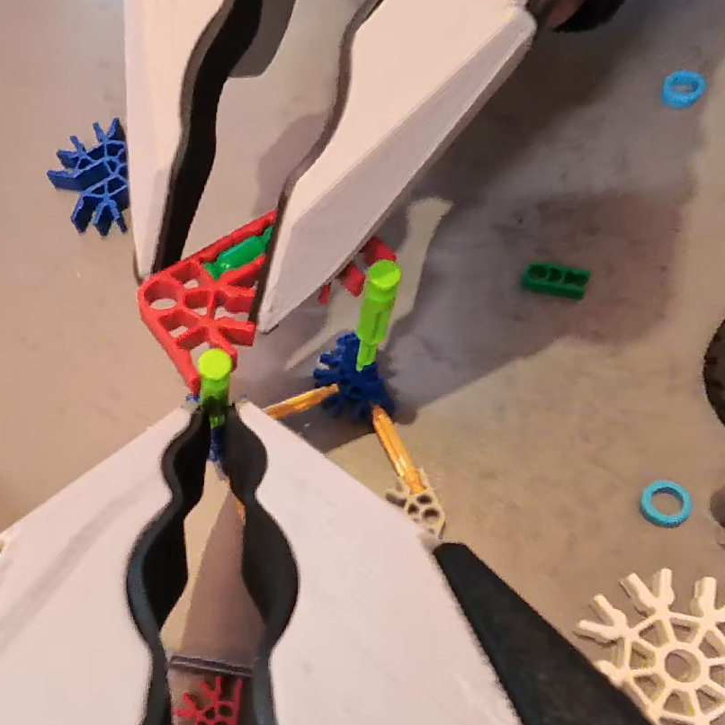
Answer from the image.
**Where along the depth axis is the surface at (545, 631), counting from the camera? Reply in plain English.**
Roughly 8.4 centimetres from the viewpoint.

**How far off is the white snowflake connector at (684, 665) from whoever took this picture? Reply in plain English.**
Its depth is about 15.3 centimetres.

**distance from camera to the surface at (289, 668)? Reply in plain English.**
Its depth is about 7.3 centimetres.

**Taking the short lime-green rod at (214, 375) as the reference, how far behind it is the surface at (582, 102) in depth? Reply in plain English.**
Just about 9.5 centimetres.

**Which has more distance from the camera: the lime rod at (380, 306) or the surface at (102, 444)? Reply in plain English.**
Probably the surface at (102, 444).

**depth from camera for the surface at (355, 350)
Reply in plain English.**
18.1 centimetres from the camera.

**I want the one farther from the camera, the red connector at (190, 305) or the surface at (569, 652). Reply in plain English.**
The red connector at (190, 305) is further.

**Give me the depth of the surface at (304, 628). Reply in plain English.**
Around 7.9 centimetres.

